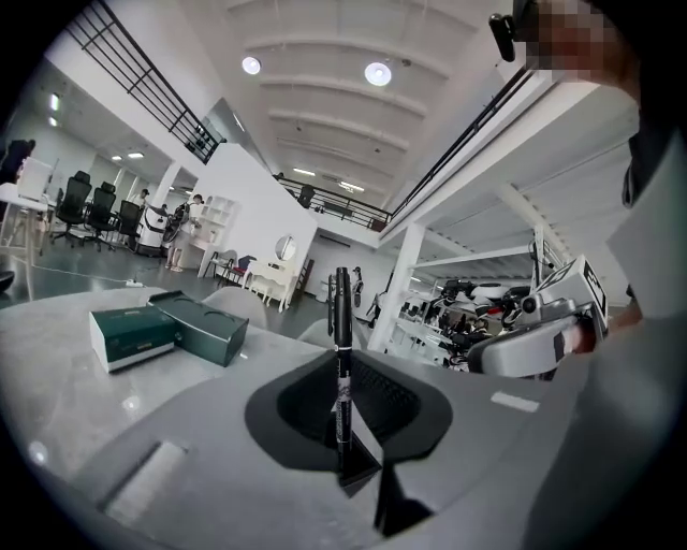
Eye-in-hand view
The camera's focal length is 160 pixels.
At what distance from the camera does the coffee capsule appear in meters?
No coffee capsule visible.

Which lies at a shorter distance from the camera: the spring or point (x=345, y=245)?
Can't see any spring.

Straight-line distance, point (x=356, y=185) to the marker at (x=341, y=306) in meters?
7.06

